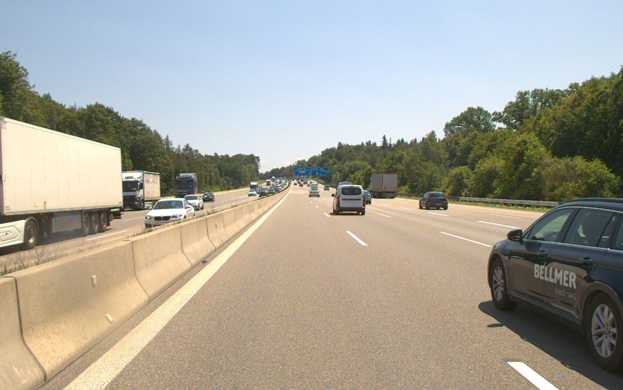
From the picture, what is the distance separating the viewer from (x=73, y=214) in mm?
24772

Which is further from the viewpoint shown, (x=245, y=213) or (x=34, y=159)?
(x=245, y=213)

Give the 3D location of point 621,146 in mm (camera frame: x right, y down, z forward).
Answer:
(33054, -4964, 66117)

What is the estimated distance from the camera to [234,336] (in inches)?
257

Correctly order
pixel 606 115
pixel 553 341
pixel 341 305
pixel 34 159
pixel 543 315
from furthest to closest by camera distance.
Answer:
pixel 606 115 → pixel 34 159 → pixel 341 305 → pixel 543 315 → pixel 553 341

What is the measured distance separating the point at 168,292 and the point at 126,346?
9.94 feet

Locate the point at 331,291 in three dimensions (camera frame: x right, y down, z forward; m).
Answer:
(0.30, 1.39, 9.47)

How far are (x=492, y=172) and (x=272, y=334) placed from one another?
251 feet

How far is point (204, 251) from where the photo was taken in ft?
44.7

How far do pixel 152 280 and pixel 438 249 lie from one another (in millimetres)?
9337

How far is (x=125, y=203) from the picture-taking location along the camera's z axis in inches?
1277

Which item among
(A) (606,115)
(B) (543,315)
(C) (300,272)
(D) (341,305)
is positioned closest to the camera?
(B) (543,315)

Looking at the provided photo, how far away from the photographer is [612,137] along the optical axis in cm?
6550

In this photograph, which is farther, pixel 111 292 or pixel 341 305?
pixel 341 305

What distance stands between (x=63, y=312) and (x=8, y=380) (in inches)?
53.6

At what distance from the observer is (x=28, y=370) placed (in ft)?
15.1

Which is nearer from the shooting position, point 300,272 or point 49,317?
point 49,317

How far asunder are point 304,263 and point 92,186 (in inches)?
673

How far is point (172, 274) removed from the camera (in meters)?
10.2

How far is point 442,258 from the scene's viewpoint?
14076 millimetres

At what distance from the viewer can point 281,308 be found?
8038 millimetres

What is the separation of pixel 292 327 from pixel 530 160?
63.1 meters

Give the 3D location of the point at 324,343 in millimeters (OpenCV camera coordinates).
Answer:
(129, 1418, 6247)
